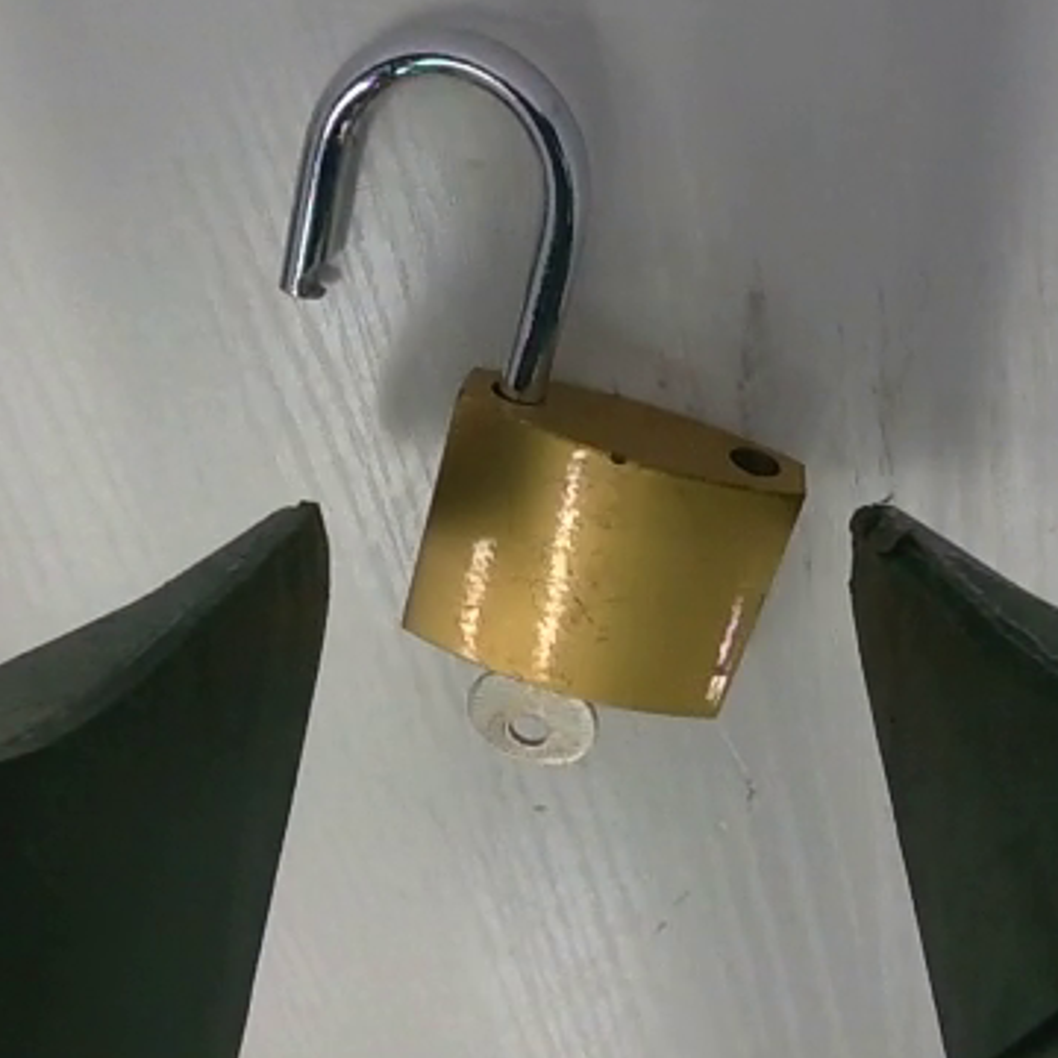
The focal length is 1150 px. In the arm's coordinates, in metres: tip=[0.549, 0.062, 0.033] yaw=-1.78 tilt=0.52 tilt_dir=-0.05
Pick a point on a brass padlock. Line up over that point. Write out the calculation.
Brass padlock: pixel (606, 539)
Going straight down, the gripper lands at: (589, 520)
Error right in the image ≈ 0.003 m
Error up in the image ≈ -0.003 m
Image right, in the arm's axes = (cos(yaw), sin(yaw)) = (cos(-1.78), sin(-1.78)) = (-0.208, -0.978)
Image up, in the arm's axes = (-sin(yaw), cos(yaw)) = (0.978, -0.208)
Move = error right × image right + error up × image up = 0.003 × (-0.208, -0.978) + (-0.003) × (0.978, -0.208) = (-0.004, -0.002) m
Goal = tip + move = (0.549, 0.062) + (-0.004, -0.002) = (0.545, 0.060) m
Distance to move = √((-0.004)² + (-0.002)²) = 0.004 m
Lined up to begin with (within 0.02 m)? 0.004 < 0.02, so yes
